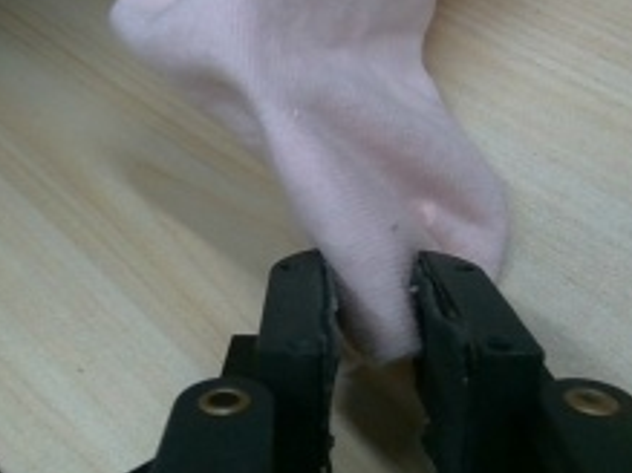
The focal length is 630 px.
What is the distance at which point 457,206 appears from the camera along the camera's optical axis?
105mm

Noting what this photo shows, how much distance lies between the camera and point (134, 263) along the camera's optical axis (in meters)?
0.14

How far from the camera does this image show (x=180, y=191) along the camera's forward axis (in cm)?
14.3

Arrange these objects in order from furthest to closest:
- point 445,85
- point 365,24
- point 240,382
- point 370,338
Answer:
point 445,85 > point 365,24 > point 370,338 > point 240,382

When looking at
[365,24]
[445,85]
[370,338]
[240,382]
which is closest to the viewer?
[240,382]

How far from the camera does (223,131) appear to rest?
0.485 feet

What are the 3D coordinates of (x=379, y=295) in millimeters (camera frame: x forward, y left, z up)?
(93, -9, -9)

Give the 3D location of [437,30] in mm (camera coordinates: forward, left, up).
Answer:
(148, -28, 48)

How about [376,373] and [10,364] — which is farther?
[10,364]

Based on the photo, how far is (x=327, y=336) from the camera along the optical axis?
7.8 cm

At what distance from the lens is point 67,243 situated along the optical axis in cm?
14.3

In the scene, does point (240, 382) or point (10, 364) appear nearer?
point (240, 382)

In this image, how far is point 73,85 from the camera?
0.16 meters

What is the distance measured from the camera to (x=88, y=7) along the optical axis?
0.576 feet

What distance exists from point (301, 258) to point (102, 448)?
6.0 centimetres

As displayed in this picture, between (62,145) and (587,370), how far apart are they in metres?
0.13

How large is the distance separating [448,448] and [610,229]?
6.5cm

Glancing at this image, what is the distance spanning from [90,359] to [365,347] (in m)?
0.07

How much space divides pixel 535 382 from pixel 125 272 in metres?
0.10

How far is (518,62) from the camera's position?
0.14 meters

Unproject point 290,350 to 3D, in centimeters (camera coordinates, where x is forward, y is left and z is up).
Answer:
(7.2, 0.3, -1.3)

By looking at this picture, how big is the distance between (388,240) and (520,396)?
0.110 feet

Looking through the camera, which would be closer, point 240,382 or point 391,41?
point 240,382
